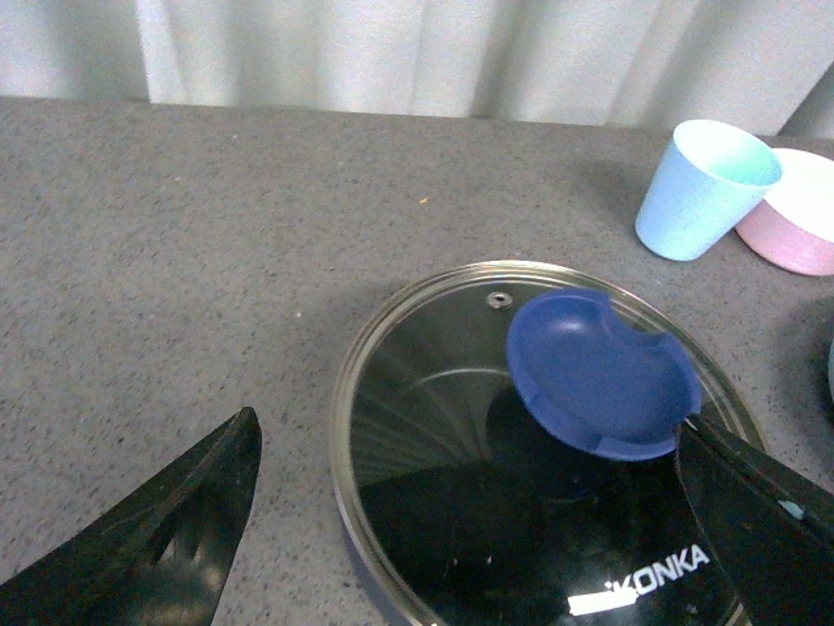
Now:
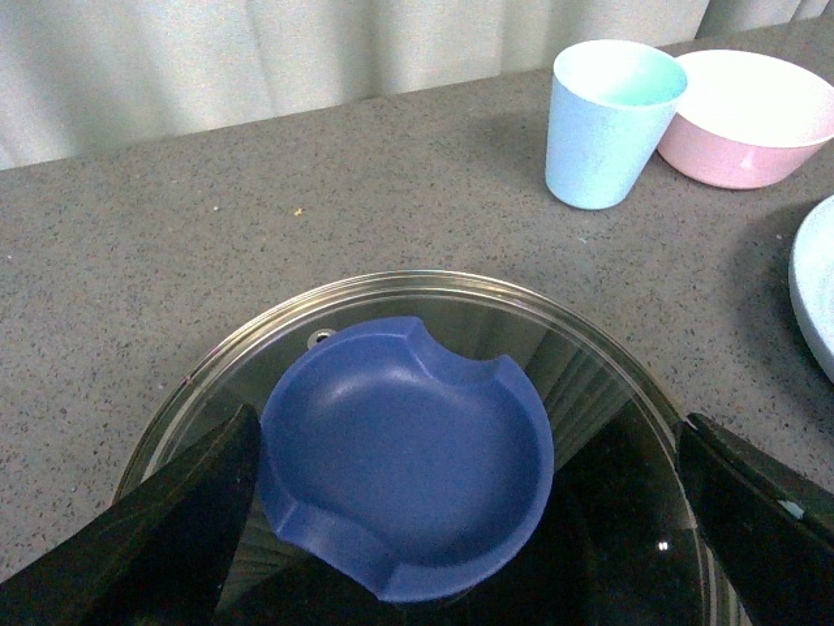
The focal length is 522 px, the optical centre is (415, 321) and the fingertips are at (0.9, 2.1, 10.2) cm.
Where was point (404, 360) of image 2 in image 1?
[594, 320]
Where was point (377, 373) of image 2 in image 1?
[576, 325]
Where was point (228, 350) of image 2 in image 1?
[412, 293]
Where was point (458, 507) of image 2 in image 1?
[628, 419]
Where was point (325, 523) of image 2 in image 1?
[550, 407]
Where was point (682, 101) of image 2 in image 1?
[772, 188]
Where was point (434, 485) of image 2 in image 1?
[612, 403]
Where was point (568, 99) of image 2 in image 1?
[680, 163]
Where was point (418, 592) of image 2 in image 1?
[616, 452]
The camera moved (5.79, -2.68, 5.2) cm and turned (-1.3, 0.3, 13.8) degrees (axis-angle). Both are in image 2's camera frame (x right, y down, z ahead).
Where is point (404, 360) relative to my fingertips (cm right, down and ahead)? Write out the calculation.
In image 1: (594, 320)
Lens distortion: small
Corrected for the turn = (594, 320) rotated by (1.3, -0.3, -13.8) degrees = (584, 266)
Shift in x = 584 − 404 = 180 px
Pixels from centre = 584 − 415 = 169 px
Depth = (focal length × move right − pixels from centre × move ahead) ÷ shift = (522 × 5.79 − 169 × 5.2) ÷ 180 = (3022.38 − 878.8) ÷ 180 = 2143.58 ÷ 180 = 11.9 cm
Right of the camera = (x − centre x) × depth ÷ focal length = (404 − 415) × 11.9 ÷ 522 = -0.3 cm
Down from the camera = (y − centre y) × depth ÷ focal length = (360 − 321) × 11.9 ÷ 522 = 0.9 cm
Offset = (right, down, depth) − fingertips = (-0.3, 0.9, 11.9) − (0.9, 2.1, 10.2) = (-1.2, -1.2, 1.7) cm
Is that point where the fingertips would close? no
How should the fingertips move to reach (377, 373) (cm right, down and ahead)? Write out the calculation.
In image 1: (576, 325)
Lens distortion: small
Corrected for the turn = (576, 325) rotated by (1.3, -0.3, -13.8) degrees = (568, 275)
Shift in x = 568 − 377 = 191 px
Pixels from centre = 568 − 415 = 153 px
Depth = (focal length × move right − pixels from centre × move ahead) ÷ shift = (522 × 5.79 − 153 × 5.2) ÷ 191 = (3022.38 − 795.6) ÷ 191 = 2226.78 ÷ 191 = 11.7 cm
Right of the camera = (x − centre x) × depth ÷ focal length = (377 − 415) × 11.7 ÷ 522 = -0.9 cm
Down from the camera = (y − centre y) × depth ÷ focal length = (373 − 321) × 11.7 ÷ 522 = 1.2 cm
Offset = (right, down, depth) − fingertips = (-0.9, 1.2, 11.7) − (0.9, 2.1, 10.2) = (-1.8, -0.9, 1.5) cm
Is that point where the fingertips would close? no
